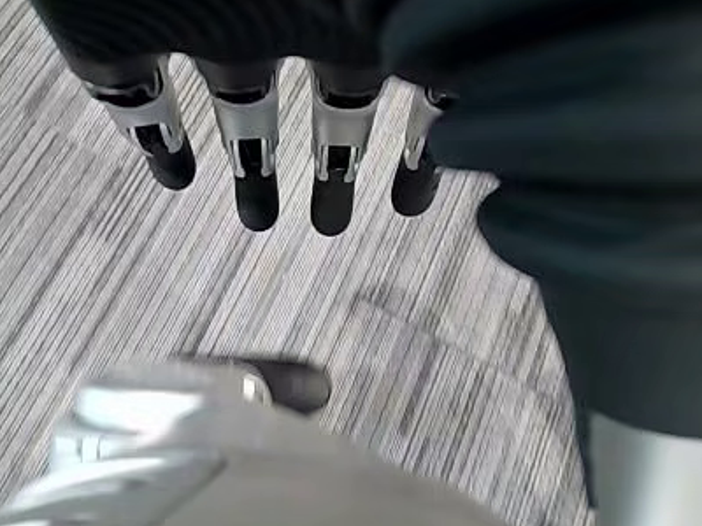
the spot at pixel (x=539, y=509) distance from lens: 58.9cm
further back: the spot at pixel (x=676, y=232) or the spot at pixel (x=594, y=453): the spot at pixel (x=594, y=453)
estimated depth of the spot at pixel (x=443, y=284): 62.9cm
the spot at pixel (x=681, y=363) depth: 6.5cm
estimated depth of the spot at pixel (x=592, y=463): 8.4cm
the spot at pixel (x=137, y=242) depth value: 53.5cm
